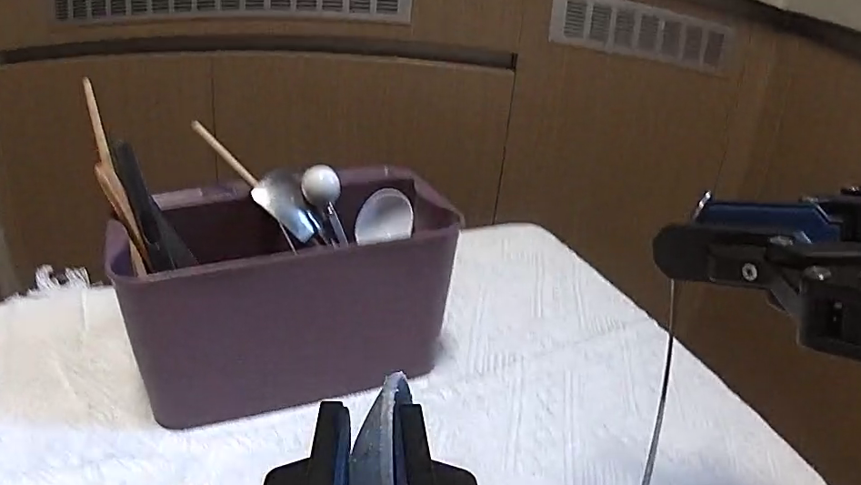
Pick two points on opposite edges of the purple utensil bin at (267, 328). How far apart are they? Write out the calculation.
True size ≈ 17.6 cm
Edge pixels: (124, 321), (454, 254)
Apparent size = √((454 - 124)² + (321 - 254)²) = 337 px
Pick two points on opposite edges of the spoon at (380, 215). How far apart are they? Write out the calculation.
True size ≈ 3.6 cm
Edge pixels: (356, 219), (412, 211)
Apparent size = √((412 - 356)² + (219 - 211)²) = 57 px
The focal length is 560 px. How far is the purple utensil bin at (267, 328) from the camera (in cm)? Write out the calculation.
Depth = focal length · true size / apparent size = 560 · 17.6 / 337 = 29.2 cm
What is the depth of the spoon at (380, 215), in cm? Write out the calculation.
Depth = focal length · true size / apparent size = 560 · 3.6 / 57 = 35.4 cm
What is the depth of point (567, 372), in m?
0.359
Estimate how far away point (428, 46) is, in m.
0.733
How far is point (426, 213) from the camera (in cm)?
33.4
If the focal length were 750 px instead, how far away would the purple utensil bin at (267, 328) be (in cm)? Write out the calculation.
Depth = focal length · true size / apparent size = 750 · 17.6 / 337 = 39.2 cm
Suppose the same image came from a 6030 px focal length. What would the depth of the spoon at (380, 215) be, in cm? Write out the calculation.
Depth = focal length · true size / apparent size = 6030 · 3.6 / 57 = 380.8 cm
